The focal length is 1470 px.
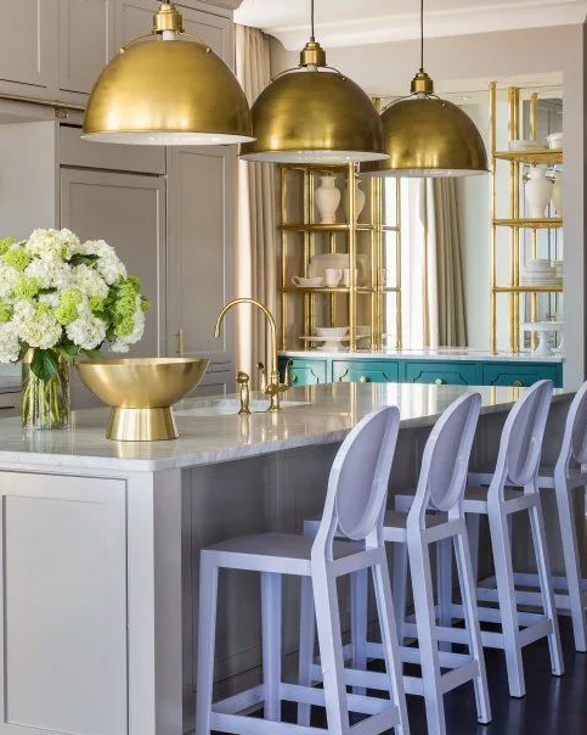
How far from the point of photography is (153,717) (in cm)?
351

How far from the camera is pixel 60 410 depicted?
419 cm

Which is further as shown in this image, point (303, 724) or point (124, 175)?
point (124, 175)

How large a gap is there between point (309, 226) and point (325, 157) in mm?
3887

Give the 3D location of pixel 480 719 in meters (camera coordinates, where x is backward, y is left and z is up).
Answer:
(-4.39, -0.55, -1.03)

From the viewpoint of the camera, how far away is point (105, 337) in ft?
13.5

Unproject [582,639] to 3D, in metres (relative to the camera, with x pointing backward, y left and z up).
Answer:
(-5.23, -1.01, -0.94)

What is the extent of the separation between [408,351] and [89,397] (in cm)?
248

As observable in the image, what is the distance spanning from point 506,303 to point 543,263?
1.82 meters

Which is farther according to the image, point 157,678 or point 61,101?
point 61,101

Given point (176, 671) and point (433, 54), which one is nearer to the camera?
point (176, 671)

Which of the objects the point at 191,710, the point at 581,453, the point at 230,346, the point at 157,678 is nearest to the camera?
the point at 157,678

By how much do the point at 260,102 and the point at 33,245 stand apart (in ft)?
3.76

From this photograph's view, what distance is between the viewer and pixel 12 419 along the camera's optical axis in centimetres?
444

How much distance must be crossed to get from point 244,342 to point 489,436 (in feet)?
9.82

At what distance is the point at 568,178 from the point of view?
26.6 ft

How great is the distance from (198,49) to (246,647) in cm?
177

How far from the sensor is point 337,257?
8.90 meters

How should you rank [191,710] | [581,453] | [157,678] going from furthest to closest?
1. [581,453]
2. [191,710]
3. [157,678]

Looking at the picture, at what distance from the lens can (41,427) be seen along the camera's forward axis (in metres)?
4.15

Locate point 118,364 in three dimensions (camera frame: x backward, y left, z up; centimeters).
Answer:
(-381, 46, 1)

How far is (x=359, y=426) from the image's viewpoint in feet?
12.1

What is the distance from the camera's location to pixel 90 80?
6598 millimetres
